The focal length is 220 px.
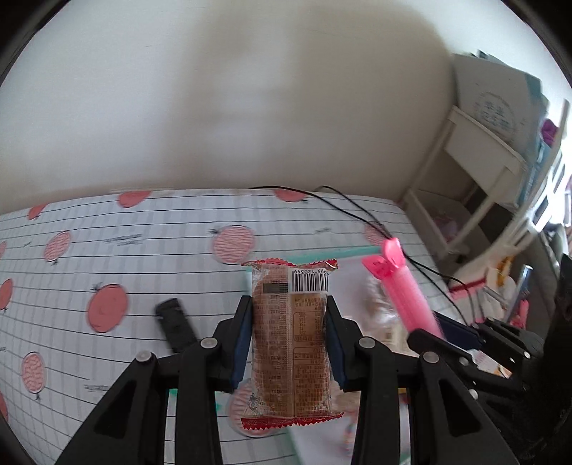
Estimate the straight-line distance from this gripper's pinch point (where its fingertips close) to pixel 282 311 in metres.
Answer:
0.031

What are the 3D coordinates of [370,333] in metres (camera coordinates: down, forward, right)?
(0.108, 0.240, 0.106)

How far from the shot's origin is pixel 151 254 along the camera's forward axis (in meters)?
0.258

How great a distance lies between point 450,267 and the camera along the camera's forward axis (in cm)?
41.9

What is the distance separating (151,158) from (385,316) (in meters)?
0.469

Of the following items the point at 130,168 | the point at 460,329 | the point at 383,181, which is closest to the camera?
the point at 460,329

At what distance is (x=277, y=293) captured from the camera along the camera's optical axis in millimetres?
103

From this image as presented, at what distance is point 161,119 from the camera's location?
0.956 feet

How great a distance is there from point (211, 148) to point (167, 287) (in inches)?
10.37

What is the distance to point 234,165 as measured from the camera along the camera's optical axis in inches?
15.93

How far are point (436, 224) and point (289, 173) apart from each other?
1.353 feet

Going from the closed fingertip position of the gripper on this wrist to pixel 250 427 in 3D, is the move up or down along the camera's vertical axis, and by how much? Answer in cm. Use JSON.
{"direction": "down", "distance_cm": 6.1}

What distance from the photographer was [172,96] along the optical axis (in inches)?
10.45

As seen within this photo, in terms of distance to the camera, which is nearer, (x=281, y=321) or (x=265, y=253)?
(x=281, y=321)

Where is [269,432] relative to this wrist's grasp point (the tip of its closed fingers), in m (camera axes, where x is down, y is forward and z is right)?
(0.152, 0.030, -0.015)

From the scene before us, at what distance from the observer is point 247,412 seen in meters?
0.090

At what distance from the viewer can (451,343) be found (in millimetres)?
123

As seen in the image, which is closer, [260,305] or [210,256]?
[260,305]

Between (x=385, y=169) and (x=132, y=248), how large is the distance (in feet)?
1.779

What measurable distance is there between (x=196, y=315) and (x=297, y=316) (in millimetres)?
172

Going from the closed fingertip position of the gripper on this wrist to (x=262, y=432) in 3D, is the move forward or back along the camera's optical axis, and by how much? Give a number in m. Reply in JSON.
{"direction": "forward", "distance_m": 0.028}

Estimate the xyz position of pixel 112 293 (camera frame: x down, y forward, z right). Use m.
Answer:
(0.061, 0.209, -0.218)

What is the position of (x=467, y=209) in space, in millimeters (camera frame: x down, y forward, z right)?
(-129, 575, 650)

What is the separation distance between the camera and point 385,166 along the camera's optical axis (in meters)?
0.466

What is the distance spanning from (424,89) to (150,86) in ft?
1.718

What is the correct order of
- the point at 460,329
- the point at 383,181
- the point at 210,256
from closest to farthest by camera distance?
the point at 460,329 < the point at 210,256 < the point at 383,181
